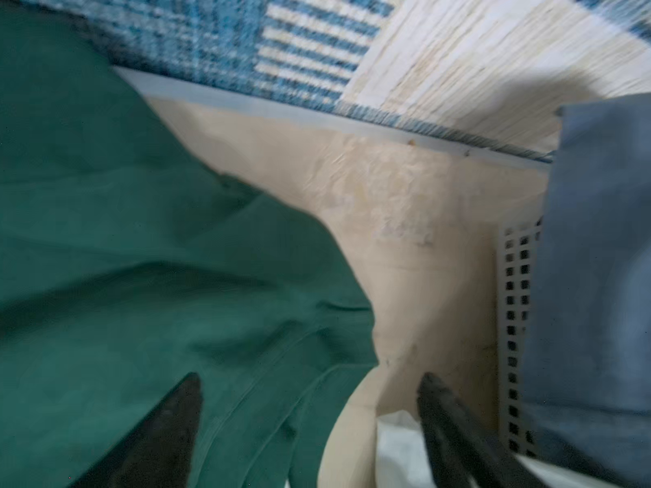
Camera distance of point [565, 173] in mm?
Approx. 158mm.
From the camera, how far is point [479, 236] in mm?
Approx. 250mm.
Calculate the distance from point [139, 455] to point [10, 229]. (Unit: mm)
Approx. 125mm.
Estimate how far from the lens point [359, 404] is. (Unit: mm)
Approx. 183mm.
How much distance separates the camera from point [10, 229] in mm?
Approx. 117mm.
How far away from the viewer does point [449, 37] sit in mm?
Approx. 178mm.
